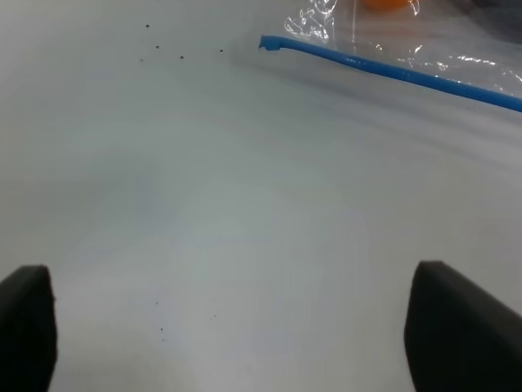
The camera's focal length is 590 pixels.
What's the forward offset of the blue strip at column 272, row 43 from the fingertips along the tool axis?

405mm

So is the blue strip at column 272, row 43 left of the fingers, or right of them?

right

